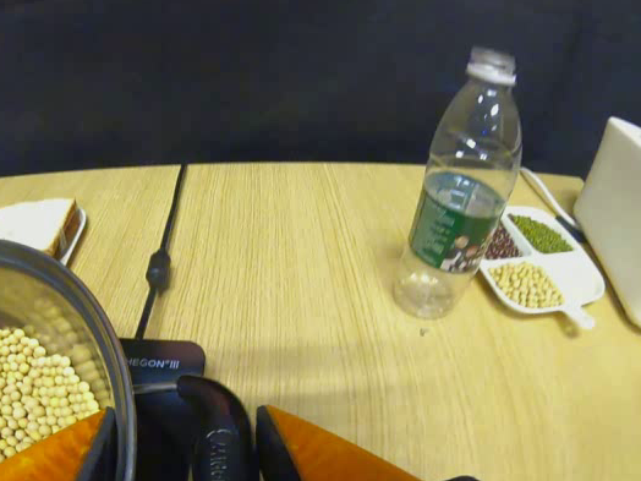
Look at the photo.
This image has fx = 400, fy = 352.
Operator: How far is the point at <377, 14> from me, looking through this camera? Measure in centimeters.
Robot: approx. 45.0 cm
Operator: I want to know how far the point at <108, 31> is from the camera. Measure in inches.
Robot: approx. 14.8 in
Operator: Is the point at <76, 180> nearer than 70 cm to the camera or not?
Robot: yes
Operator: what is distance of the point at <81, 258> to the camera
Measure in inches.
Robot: approx. 12.7 in
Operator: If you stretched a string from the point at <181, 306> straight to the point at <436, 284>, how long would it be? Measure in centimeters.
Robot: approx. 20.3 cm
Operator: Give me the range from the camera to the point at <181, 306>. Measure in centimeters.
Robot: approx. 29.9 cm
